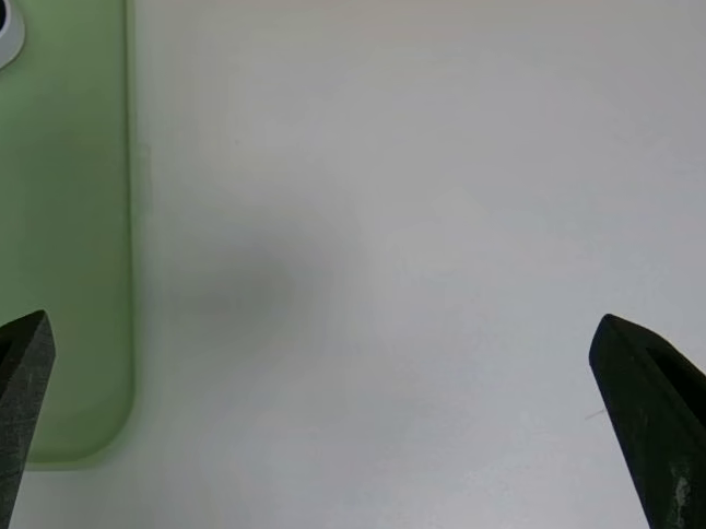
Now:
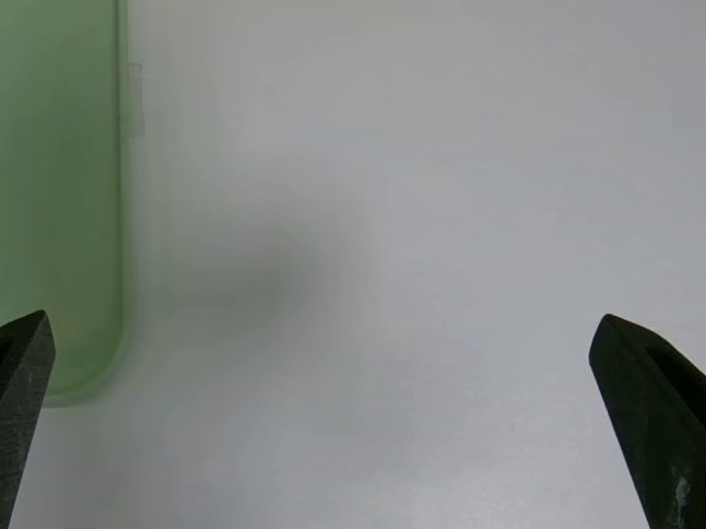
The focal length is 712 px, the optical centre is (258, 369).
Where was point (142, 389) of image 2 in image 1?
[151, 450]
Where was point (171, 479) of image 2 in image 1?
out of view
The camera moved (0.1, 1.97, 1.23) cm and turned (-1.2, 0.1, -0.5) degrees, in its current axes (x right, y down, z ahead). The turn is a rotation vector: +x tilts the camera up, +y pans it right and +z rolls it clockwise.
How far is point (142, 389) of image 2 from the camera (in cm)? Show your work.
Match in image 1: (151, 450)
Lens distortion: small
With the camera's turn undone = (151, 450) rotated by (1.2, -0.1, 0.5) degrees = (149, 434)
Parallax in y = 434 − 389 = 45 px
Pixels from centre = 434 − 369 = 65 px
Depth = (focal length × move down − pixels from centre × move ahead) / parallax = (712 × 1.97 − 65 × 1.23) / 45 = (1402.64 − 79.95) / 45 = 1322.69 / 45 = 29.4 cm
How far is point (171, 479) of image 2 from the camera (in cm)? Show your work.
Match in image 1: out of view, so can't triangulate
Estimated depth ≈ 29.2 cm
